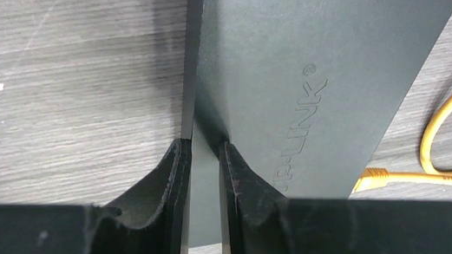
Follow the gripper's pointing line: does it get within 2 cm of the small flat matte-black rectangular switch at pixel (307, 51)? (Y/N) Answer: N.
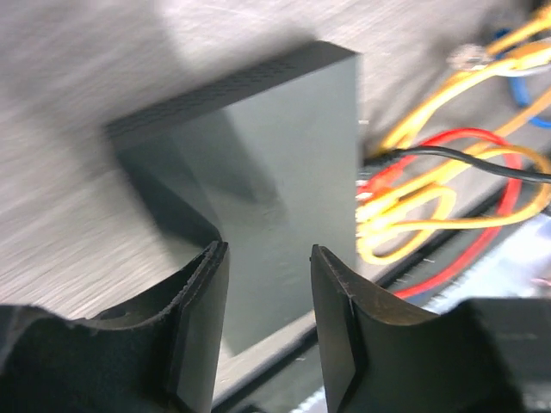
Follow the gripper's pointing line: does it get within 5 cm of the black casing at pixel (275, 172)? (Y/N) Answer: Y.
